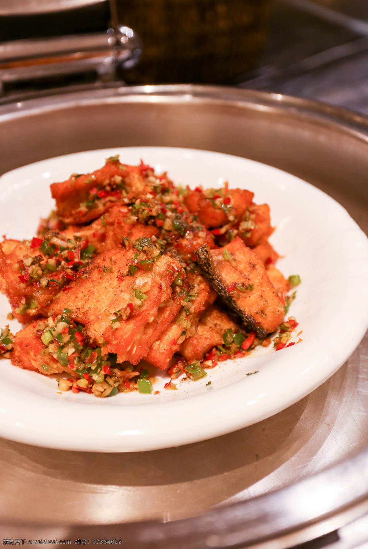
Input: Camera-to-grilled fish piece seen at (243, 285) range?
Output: Depth: 12.9 inches.
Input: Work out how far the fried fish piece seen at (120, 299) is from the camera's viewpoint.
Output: Looks like 11.9 inches.
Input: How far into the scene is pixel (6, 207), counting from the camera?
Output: Somewhere near 15.9 inches.
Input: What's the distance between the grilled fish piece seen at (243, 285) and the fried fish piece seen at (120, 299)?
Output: Somewhere around 3.2 inches.
